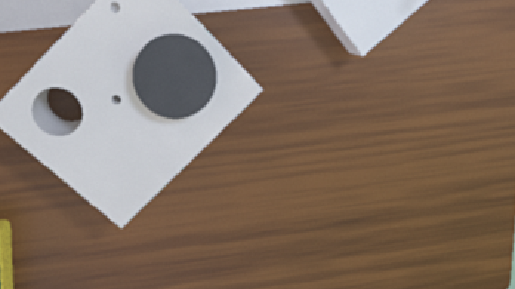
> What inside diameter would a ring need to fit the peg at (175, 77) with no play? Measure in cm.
4.4
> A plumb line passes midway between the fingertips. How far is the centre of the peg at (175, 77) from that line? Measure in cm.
3.5
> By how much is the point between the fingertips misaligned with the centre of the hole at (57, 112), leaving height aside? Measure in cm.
6.8
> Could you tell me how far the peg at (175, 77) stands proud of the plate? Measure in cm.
0.8
